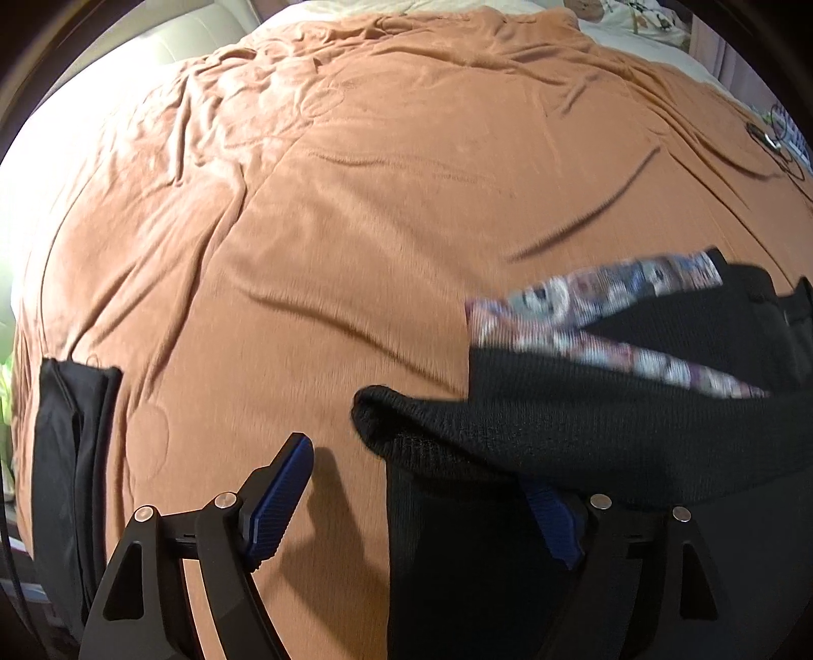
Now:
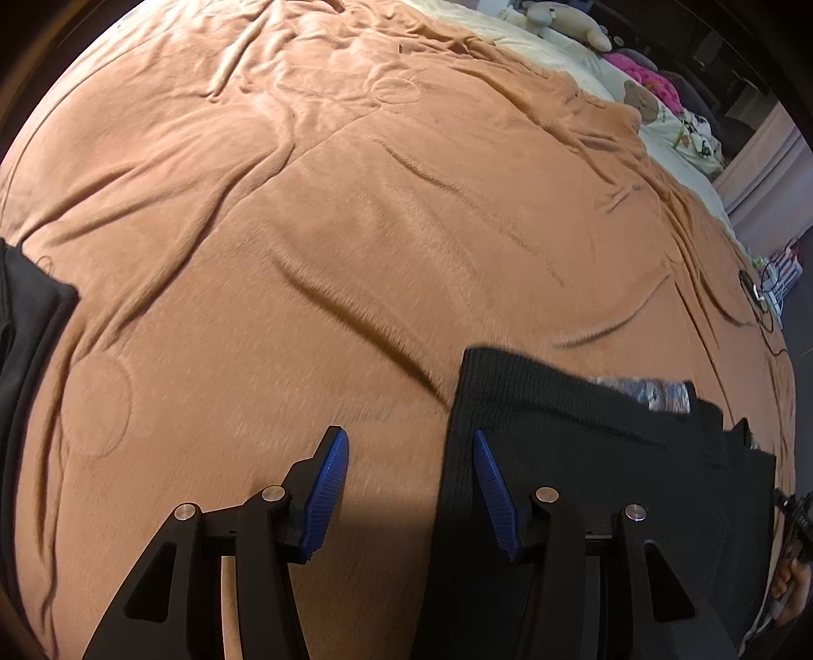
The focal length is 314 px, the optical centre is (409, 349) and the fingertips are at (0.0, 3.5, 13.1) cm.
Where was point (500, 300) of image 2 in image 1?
[438, 238]
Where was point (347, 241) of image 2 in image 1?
[293, 249]
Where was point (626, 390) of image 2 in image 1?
[612, 278]
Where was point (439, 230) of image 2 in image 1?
[365, 204]
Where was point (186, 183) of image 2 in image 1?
[174, 258]
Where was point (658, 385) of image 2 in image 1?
[663, 262]
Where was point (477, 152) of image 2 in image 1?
[407, 117]
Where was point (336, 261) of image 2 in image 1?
[285, 269]
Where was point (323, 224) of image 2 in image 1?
[273, 243]
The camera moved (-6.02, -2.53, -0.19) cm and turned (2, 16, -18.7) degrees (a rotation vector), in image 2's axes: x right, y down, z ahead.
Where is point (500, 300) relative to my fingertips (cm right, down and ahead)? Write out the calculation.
Match in image 1: (438, 238)
Lens distortion: small
With the camera's turn undone = (438, 238) rotated by (-2, -16, 18.7) degrees = (384, 251)
Shift in x = 384 - 500 = -116 px
Pixels from centre = 384 - 409 = -25 px
Depth = (focal length * move right - pixels from centre * move ahead) / shift = (314 * (-6.02) - (-25) * (-0.19)) / (-116) = (-1890.28 - 4.75) / (-116) = -1895.03 / (-116) = 16.3 cm
Right of the camera ≈ 4.9 cm
Down from the camera ≈ -2.6 cm
From the fingertips = (right, down, depth) - fingertips = (4.9, -2.6, 16.3) - (0.0, 3.5, 13.1) = (4.9, -6.1, 3.2) cm
If I closed now, would that point be between the fingertips? no
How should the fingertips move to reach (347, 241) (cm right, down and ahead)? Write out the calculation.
Match in image 1: (293, 249)
Lens distortion: small
With the camera's turn undone = (293, 249) rotated by (-2, -16, 18.7) degrees = (228, 197)
Shift in x = 228 - 347 = -119 px
Pixels from centre = 228 - 409 = -181 px
Depth = (focal length * move right - pixels from centre * move ahead) / shift = (314 * (-6.02) - (-181) * (-0.19)) / (-119) = (-1890.28 - 34.39) / (-119) = -1924.67 / (-119) = 16.2 cm
Right of the camera ≈ -3.4 cm
Down from the camera ≈ -5.8 cm
From the fingertips = (right, down, depth) - fingertips = (-3.4, -5.8, 16.2) - (0.0, 3.5, 13.1) = (-3.4, -9.3, 3.1) cm
If I closed now, would that point be between the fingertips? no
